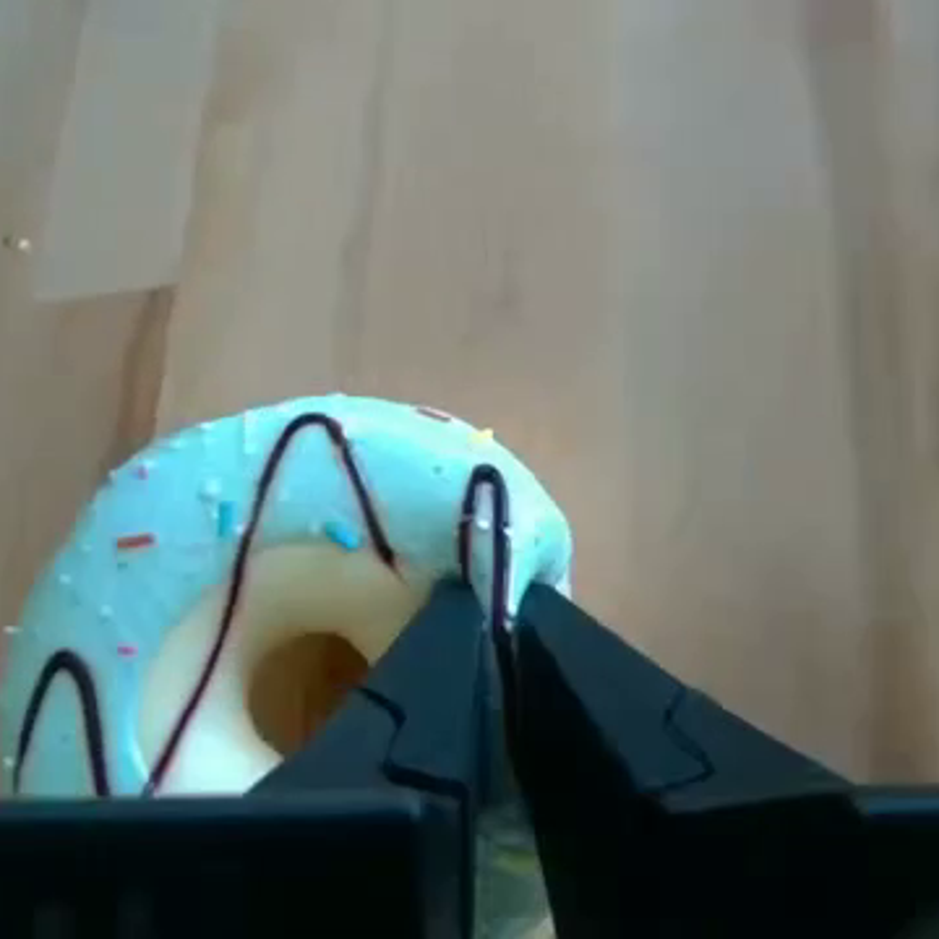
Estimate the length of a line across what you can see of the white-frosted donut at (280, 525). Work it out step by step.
Physical size ≈ 8.0 cm
Edges: (1, 740), (489, 434)
Apparent size = sqrt((489 - 1)^2 + (740 - 434)^2) = 576 px
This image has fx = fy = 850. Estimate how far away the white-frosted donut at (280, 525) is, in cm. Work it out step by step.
Depth = focal length * physical size / apparent size = 850 * 8.0 / 576 = 11.8 cm
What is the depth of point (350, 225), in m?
0.170
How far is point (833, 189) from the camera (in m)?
0.133
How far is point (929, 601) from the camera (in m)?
0.113
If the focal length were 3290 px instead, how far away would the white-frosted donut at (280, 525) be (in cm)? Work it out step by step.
Depth = focal length * physical size / apparent size = 3290 * 8.0 / 576 = 45.7 cm
